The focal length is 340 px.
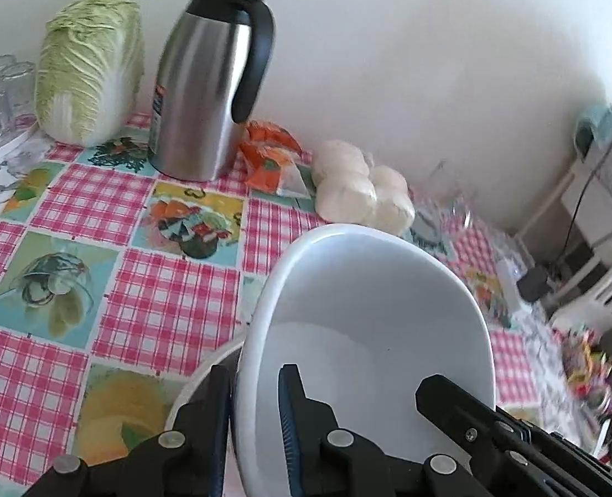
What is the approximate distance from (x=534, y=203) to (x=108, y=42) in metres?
0.932

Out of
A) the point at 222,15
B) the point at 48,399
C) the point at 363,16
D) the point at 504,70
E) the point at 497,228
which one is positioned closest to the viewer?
the point at 48,399

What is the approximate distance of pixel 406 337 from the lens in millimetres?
154

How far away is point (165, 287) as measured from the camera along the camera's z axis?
1.003 ft

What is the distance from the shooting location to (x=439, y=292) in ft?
0.459

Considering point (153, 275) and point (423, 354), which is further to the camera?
point (153, 275)

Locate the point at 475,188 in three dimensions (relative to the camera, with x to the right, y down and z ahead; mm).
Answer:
(284, -105, 511)

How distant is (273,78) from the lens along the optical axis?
0.521 metres

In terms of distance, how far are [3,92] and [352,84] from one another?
0.546m

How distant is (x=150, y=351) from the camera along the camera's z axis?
0.258 metres

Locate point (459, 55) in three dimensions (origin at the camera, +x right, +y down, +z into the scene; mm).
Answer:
(287, -350, 495)

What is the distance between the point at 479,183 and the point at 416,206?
10.74 inches

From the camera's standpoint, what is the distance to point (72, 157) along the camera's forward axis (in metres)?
0.373

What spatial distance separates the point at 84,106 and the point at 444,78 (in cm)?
57.2

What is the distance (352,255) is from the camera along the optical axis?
0.436 ft

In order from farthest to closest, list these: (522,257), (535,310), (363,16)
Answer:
(522,257), (535,310), (363,16)

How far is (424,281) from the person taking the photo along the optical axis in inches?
5.50

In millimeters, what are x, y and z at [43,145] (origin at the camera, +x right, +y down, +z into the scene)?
(-366, -165, 366)

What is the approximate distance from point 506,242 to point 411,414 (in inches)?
28.09

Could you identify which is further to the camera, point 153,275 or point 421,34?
point 421,34

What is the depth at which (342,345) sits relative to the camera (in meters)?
0.159

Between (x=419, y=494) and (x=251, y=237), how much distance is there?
0.349m

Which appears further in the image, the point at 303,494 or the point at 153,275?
the point at 153,275
